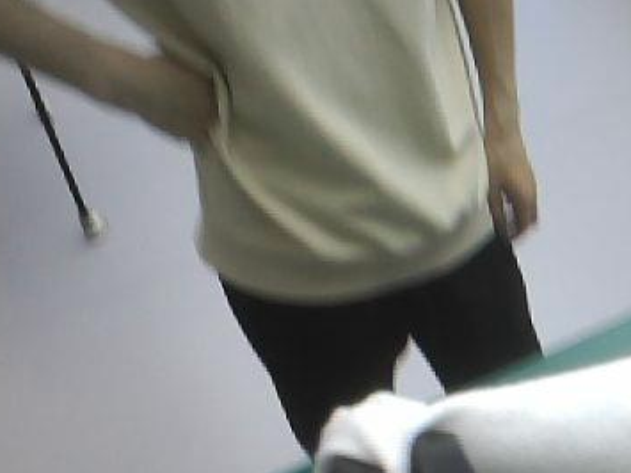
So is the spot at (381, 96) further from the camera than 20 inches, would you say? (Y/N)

Y

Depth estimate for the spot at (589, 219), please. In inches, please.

88.0

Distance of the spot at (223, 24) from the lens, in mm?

809

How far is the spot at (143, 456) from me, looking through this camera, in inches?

81.1

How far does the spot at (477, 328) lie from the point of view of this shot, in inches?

42.6

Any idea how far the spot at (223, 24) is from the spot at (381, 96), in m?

0.180

